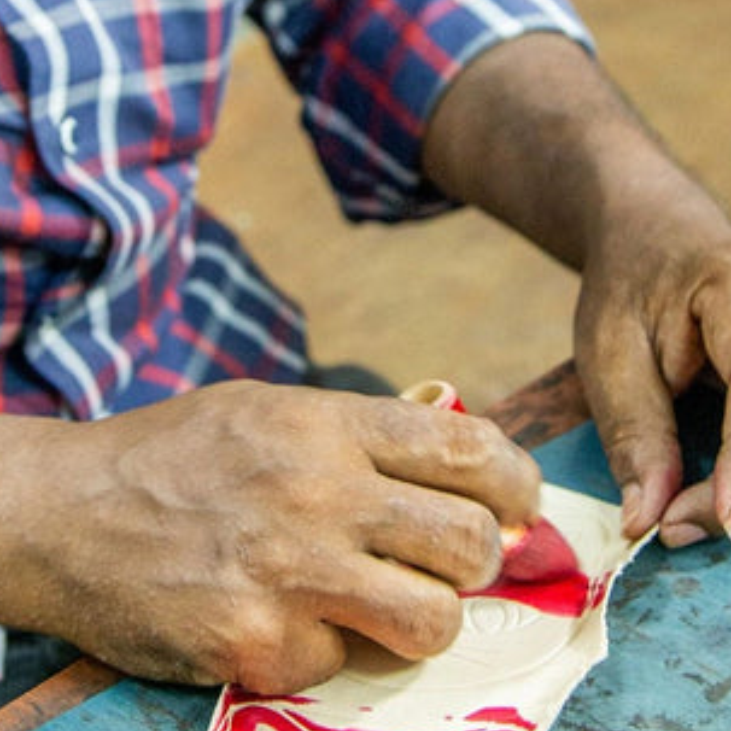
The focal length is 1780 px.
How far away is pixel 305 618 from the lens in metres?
0.76

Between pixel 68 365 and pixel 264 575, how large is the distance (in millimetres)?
314

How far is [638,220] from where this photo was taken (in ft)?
3.30

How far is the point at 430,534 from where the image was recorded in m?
0.78

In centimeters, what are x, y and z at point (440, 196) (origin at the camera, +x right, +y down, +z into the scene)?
(5, -12, 124)

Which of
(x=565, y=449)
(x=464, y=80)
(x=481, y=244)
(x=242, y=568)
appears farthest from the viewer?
(x=481, y=244)

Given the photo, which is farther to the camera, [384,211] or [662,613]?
[384,211]

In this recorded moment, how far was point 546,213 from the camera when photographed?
3.59ft

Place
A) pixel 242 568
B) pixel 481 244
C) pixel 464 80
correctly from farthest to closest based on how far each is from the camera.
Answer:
pixel 481 244 > pixel 464 80 > pixel 242 568

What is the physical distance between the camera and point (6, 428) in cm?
81

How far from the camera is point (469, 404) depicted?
143 centimetres

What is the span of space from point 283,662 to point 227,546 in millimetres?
55

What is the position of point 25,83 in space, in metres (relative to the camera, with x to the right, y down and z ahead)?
(-0.19, -0.15, 0.98)

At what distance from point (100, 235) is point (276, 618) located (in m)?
0.34

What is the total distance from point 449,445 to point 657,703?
15 centimetres

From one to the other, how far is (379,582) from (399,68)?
1.64ft

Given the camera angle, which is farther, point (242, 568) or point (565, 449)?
point (565, 449)

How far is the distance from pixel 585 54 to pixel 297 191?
0.59 metres

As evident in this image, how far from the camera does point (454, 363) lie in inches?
58.9

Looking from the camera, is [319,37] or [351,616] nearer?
[351,616]

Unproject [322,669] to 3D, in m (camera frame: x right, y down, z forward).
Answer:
(-0.02, 0.13, 0.77)

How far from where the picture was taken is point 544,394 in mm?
998

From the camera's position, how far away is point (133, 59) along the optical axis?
3.42 ft
